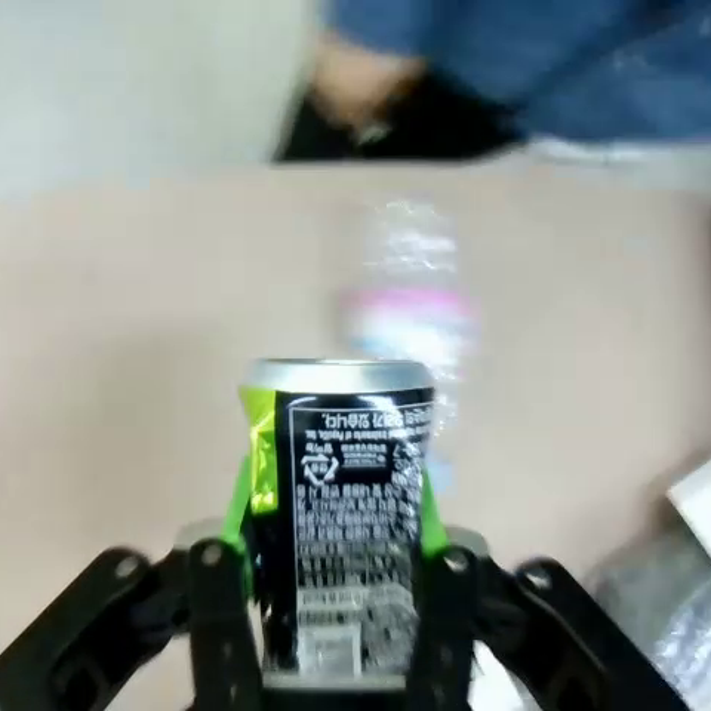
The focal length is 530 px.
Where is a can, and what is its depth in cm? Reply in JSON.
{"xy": [339, 428], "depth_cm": 12.0}
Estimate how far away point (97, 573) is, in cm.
10.2
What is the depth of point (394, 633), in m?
0.12
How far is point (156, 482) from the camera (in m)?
0.28
